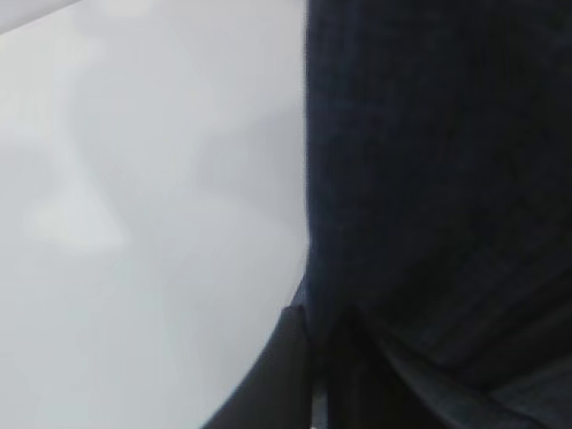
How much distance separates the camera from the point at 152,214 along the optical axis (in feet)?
0.905

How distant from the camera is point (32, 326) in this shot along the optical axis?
0.824 ft

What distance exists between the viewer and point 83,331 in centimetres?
24.8

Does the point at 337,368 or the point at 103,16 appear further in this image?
the point at 103,16

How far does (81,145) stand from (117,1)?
112 mm

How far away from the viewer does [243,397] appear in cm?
8.4

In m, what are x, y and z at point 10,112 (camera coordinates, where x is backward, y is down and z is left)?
(-0.318, -0.056, 0.150)

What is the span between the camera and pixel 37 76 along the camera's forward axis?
0.331m

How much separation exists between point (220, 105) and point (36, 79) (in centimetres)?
10.9

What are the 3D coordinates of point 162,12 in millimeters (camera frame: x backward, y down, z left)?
(-350, -125, 75)

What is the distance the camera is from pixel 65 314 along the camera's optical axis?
253 millimetres

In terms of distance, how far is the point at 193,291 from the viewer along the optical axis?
0.253 meters

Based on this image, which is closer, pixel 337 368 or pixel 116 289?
pixel 337 368

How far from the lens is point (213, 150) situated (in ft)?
0.963

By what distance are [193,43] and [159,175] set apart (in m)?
0.095

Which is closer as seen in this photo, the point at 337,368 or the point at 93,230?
the point at 337,368

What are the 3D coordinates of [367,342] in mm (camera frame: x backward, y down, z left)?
(-100, 22, -14)

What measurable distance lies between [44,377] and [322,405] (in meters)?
0.168

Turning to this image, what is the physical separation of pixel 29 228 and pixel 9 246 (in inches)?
0.46

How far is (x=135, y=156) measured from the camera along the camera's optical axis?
29.5 centimetres
